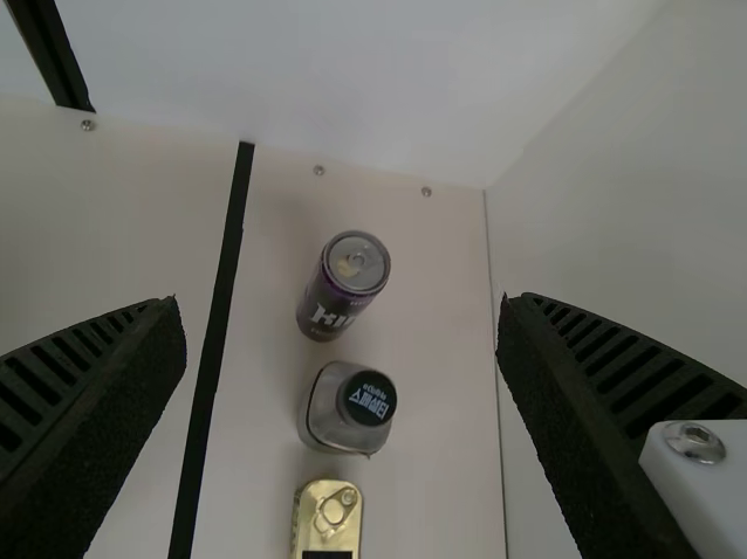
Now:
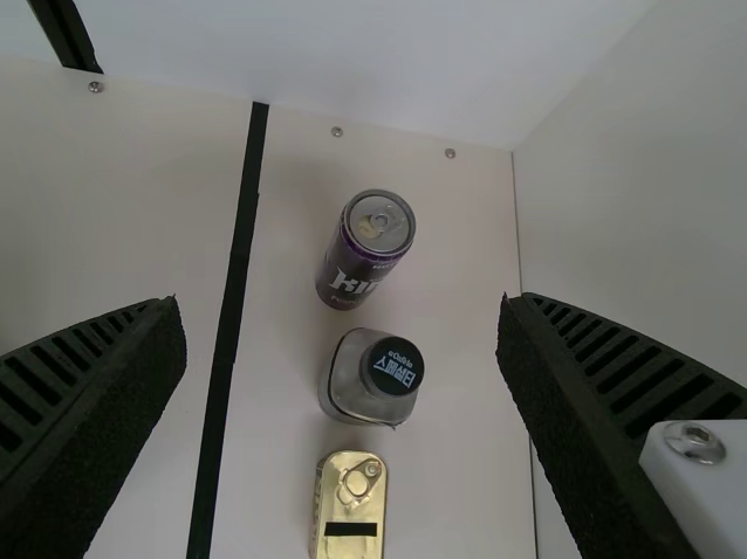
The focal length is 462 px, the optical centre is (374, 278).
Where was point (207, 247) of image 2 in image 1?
[192, 280]
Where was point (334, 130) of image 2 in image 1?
[316, 169]
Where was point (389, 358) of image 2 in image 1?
[363, 391]
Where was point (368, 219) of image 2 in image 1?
[346, 258]
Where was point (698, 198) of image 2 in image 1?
[647, 243]
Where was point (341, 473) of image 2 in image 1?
[318, 501]
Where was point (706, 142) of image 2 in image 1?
[652, 193]
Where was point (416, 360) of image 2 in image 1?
[389, 393]
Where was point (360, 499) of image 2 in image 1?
[336, 528]
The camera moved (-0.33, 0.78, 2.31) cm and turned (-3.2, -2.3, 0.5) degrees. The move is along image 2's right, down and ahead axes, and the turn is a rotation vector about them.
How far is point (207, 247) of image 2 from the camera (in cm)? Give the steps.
Same point in image 1: (192, 280)
Lens distortion: small
With the camera's turn undone = (192, 280) rotated by (3.2, 2.3, -0.5) degrees = (213, 256)
Parallax in y = 256 − 247 = 9 px, too small to triangulate
Depth by eye ≈ 45.4 cm
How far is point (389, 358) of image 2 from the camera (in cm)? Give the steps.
Same point in image 1: (363, 391)
Lens distortion: small
With the camera's turn undone = (363, 391) rotated by (3.2, 2.3, -0.5) degrees = (382, 364)
Parallax in x = 382 − 389 = -7 px, too small to triangulate
Depth by eye ≈ 29.3 cm
